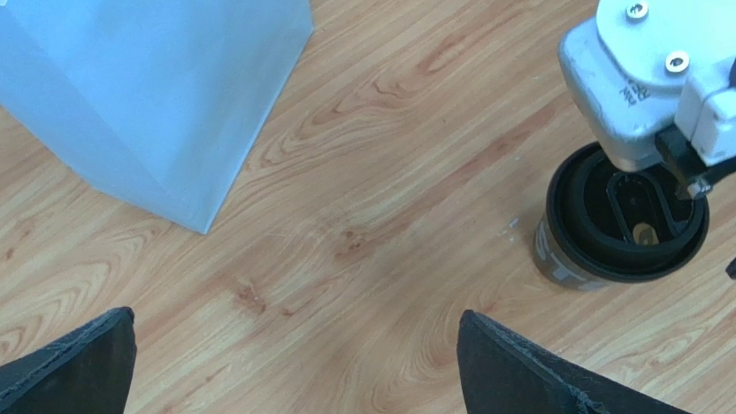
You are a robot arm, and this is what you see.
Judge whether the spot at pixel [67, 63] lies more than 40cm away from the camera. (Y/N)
N
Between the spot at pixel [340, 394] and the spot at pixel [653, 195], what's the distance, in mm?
238mm
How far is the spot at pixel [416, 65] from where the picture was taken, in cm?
50.8cm
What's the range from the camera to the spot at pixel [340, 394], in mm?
408mm
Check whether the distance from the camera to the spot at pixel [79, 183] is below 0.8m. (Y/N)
Y
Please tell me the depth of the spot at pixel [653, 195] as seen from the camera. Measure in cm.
35.0cm
